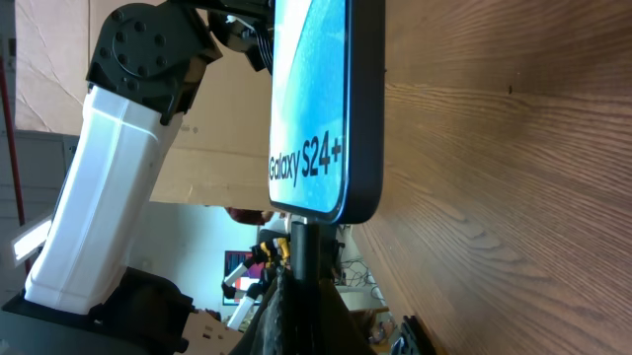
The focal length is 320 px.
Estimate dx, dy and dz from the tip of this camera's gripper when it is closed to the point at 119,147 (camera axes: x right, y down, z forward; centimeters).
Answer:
(-13.6, -5.5, 13.0)

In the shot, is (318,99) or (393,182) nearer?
(318,99)

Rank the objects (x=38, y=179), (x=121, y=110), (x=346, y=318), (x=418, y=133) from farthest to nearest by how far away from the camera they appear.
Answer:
(x=38, y=179), (x=418, y=133), (x=121, y=110), (x=346, y=318)

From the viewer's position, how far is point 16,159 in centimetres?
288.6

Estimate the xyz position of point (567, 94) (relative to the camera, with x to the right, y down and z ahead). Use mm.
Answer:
(233, -75, 291)

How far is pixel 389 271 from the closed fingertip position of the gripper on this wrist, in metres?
0.564

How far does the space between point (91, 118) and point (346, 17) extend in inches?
8.73

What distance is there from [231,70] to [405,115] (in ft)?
1.291

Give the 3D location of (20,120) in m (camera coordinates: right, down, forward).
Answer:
(-0.662, -0.125, 0.718)

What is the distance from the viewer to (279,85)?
114 mm

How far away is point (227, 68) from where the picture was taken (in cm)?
71.7

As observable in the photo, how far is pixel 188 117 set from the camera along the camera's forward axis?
735 millimetres

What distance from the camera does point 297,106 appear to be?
0.300 ft

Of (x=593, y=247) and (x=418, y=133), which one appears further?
(x=418, y=133)

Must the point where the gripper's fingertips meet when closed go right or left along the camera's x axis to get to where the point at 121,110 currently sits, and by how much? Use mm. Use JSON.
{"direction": "left", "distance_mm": 131}

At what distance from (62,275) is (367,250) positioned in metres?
0.600

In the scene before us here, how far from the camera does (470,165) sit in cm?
41.5

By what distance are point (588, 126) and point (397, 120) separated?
15.43 inches

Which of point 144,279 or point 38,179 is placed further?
point 38,179

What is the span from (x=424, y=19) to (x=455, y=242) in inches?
15.83

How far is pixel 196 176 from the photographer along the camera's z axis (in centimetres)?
76.1

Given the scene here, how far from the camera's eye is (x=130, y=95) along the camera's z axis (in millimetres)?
215

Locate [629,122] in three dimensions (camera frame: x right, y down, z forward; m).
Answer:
(0.239, -0.040, 0.240)

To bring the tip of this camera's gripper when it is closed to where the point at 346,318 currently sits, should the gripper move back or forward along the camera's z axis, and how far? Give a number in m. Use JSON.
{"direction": "back", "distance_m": 0.026}

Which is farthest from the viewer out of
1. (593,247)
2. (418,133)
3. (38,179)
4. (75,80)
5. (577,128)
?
(38,179)

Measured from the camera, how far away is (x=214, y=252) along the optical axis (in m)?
3.537

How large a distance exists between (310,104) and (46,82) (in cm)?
88.0
